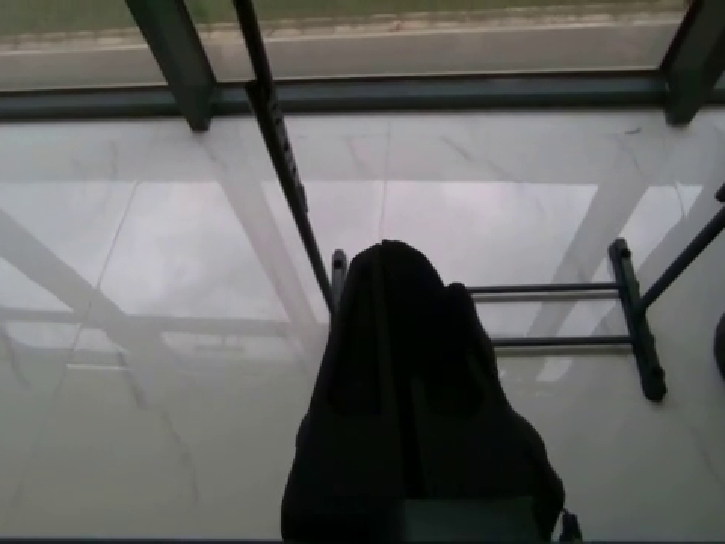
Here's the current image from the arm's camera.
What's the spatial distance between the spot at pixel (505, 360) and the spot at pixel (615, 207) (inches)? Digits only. 21.0
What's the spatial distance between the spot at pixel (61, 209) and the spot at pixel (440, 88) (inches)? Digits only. 47.5
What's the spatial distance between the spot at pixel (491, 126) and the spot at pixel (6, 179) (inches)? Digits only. 60.3
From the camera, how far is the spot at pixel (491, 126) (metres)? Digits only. 1.488
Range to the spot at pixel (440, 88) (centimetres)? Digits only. 150.4
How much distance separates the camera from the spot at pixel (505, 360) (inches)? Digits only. 45.6
